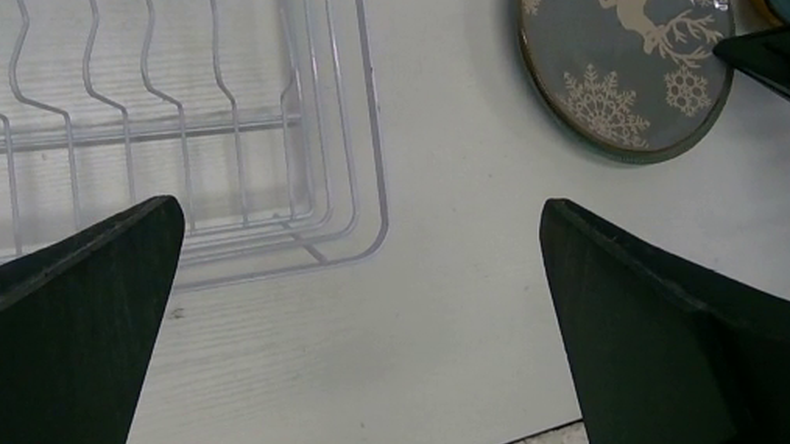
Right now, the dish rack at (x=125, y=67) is 268mm from the gripper tips.
